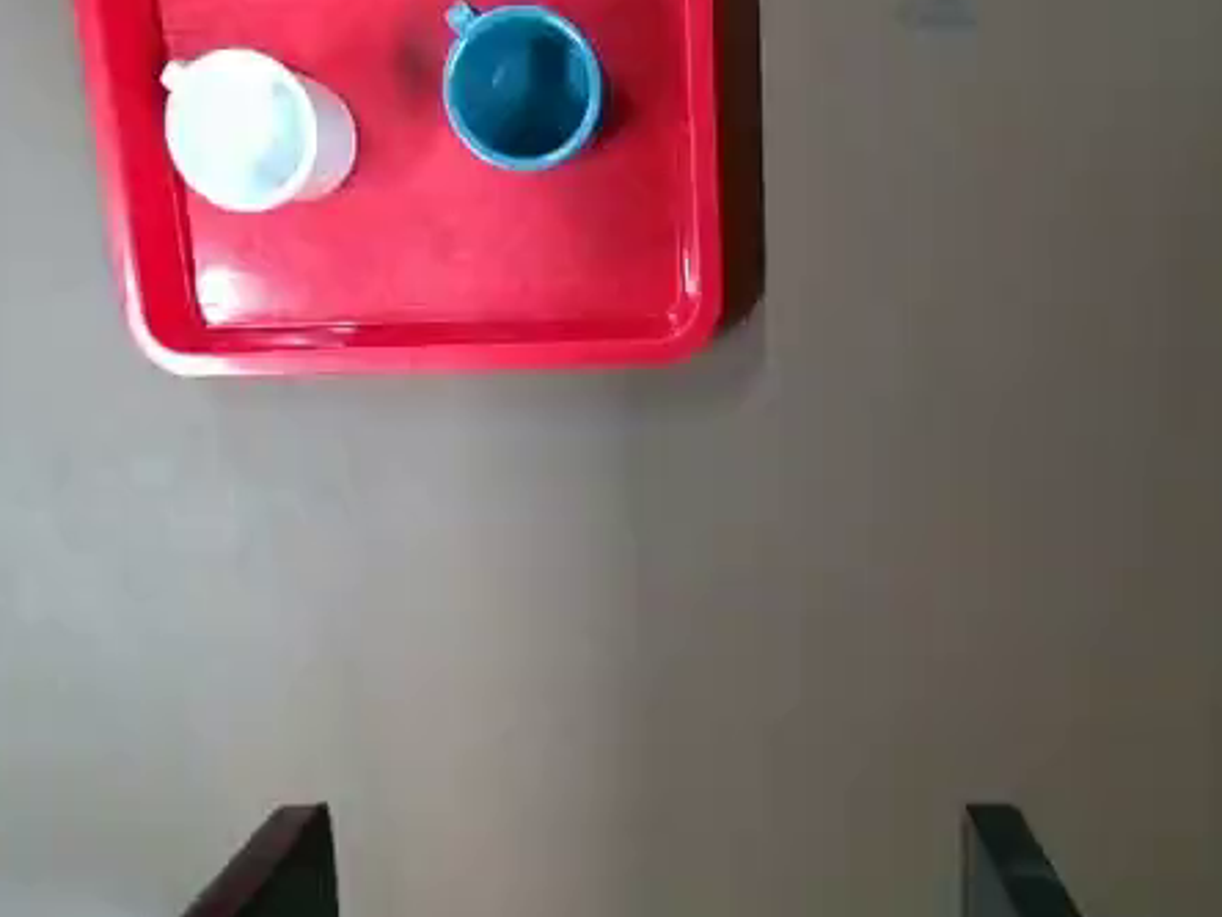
Measured across, the white cup at (257, 133) comes to 9.0cm.
